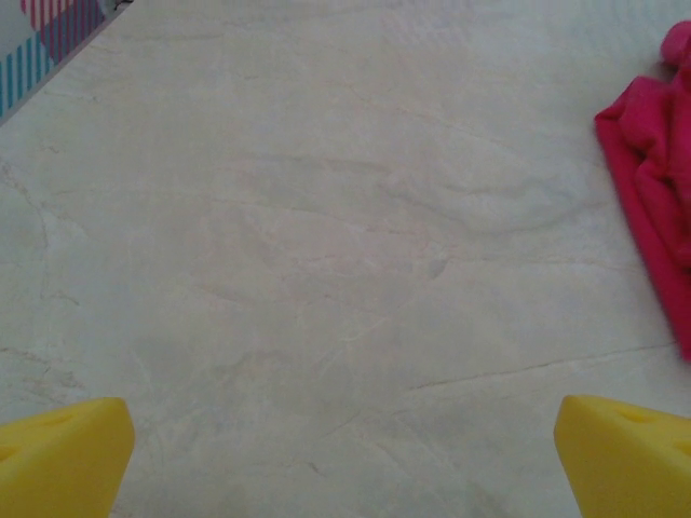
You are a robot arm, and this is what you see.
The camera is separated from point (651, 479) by 67 millimetres.
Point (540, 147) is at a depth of 213 millimetres.
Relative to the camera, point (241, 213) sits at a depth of 195 millimetres.
